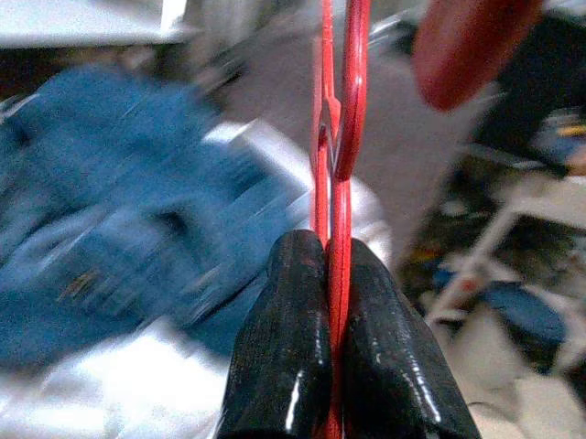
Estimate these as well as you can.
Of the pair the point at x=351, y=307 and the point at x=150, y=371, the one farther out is the point at x=150, y=371.
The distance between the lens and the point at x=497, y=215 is 1103 mm.
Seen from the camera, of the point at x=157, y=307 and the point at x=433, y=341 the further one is the point at x=157, y=307.
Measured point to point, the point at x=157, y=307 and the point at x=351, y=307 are 148 mm apart.
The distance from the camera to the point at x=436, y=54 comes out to 71 mm.
